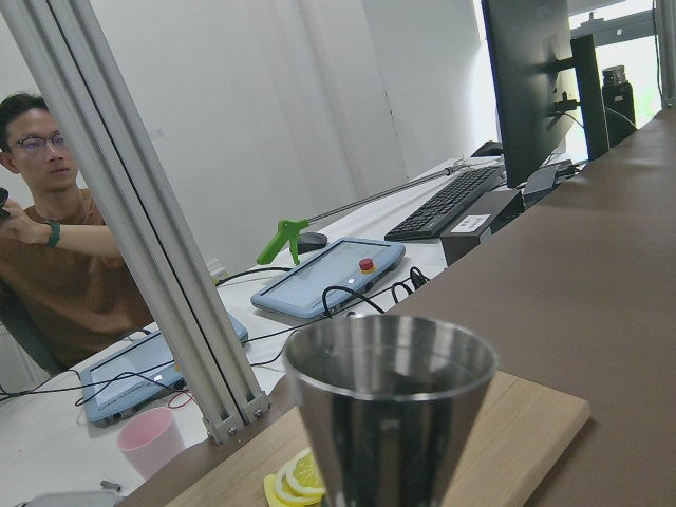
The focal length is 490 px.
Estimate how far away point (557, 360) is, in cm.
48.1
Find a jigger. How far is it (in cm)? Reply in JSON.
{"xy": [391, 388], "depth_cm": 12.1}
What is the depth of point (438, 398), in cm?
8.7
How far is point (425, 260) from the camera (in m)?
1.008
